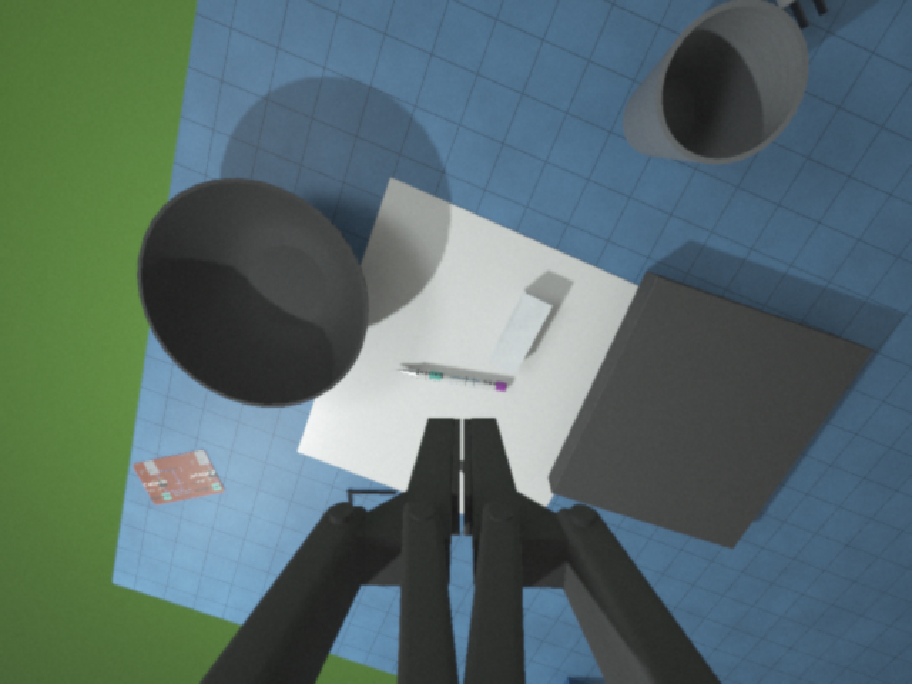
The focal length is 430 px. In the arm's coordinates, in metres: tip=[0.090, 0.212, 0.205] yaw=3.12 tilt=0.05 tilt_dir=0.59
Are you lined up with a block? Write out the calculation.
Block: at (520, 331)
Where the gripper would land: (474, 274)
Gap right in the image ≈ 0.040 m
Gap up in the image ≈ -0.044 m
Image right, in the arm's axes = (cos(yaw), sin(yaw)) = (cos(3.12), sin(3.12)) = (-1.000, 0.022)
Image up, in the arm's axes = (-sin(yaw), cos(yaw)) = (-0.022, -1.000)
Move = gap right × image right + gap up × image up = 0.040 × (-1.000, 0.022) + (-0.044) × (-0.022, -1.000) = (-0.039, 0.045) m
New position = tip + move = (0.090, 0.212) + (-0.039, 0.045) = (0.051, 0.257) m
Length of the move = √((-0.039)² + 0.045²) = 0.060 m
Lined up (within 0.02 m)? 0.060 ≥ 0.02, so no
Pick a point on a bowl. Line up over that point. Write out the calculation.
Bowl: at (252, 292)
Where the gripper would land: (474, 274)
Gap right in the image ≈ -0.196 m
Gap up in the image ≈ -0.018 m
Image right, in the arm's axes = (cos(yaw), sin(yaw)) = (cos(3.12), sin(3.12)) = (-1.000, 0.022)
Image up, in the arm's axes = (-sin(yaw), cos(yaw)) = (-0.022, -1.000)
Move = gap right × image right + gap up × image up = -0.196 × (-1.000, 0.022) + (-0.018) × (-0.022, -1.000) = (0.196, 0.014) m
New position = tip + move = (0.090, 0.212) + (0.196, 0.014) = (0.286, 0.226) m
Length of the move = √(0.196² + 0.014²) = 0.196 m
Lined up before the move (within 0.02 m)? 0.196 ≥ 0.02, so no
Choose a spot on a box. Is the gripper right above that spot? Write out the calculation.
Box: at (700, 411)
Where the gripper would land: (474, 274)
Gap right in the image ≈ 0.195 m
Gap up in the image ≈ -0.111 m
Image right, in the arm's axes = (cos(yaw), sin(yaw)) = (cos(3.12), sin(3.12)) = (-1.000, 0.022)
Image up, in the arm's axes = (-sin(yaw), cos(yaw)) = (-0.022, -1.000)
Move = gap right × image right + gap up × image up = 0.195 × (-1.000, 0.022) + (-0.111) × (-0.022, -1.000) = (-0.193, 0.115) m
New position = tip + move = (0.090, 0.212) + (-0.193, 0.115) = (-0.103, 0.327) m
Length of the move = √((-0.193)² + 0.115²) = 0.225 m
Lined up (within 0.02 m)? 0.225 ≥ 0.02, so no
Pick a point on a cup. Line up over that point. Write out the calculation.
Cup: at (721, 86)
Where the gripper would land: (474, 274)
Gap right in the image ≈ 0.161 m
Gap up in the image ≈ 0.133 m
Image right, in the arm's axes = (cos(yaw), sin(yaw)) = (cos(3.12), sin(3.12)) = (-1.000, 0.022)
Image up, in the arm's axes = (-sin(yaw), cos(yaw)) = (-0.022, -1.000)
Move = gap right × image right + gap up × image up = 0.161 × (-1.000, 0.022) + 0.133 × (-0.022, -1.000) = (-0.164, -0.129) m
New position = tip + move = (0.090, 0.212) + (-0.164, -0.129) = (-0.074, 0.083) m
Length of the move = √((-0.164)² + (-0.129)²) = 0.209 m
Lined up before the move (within 0.02 m)? 0.209 ≥ 0.02, so no
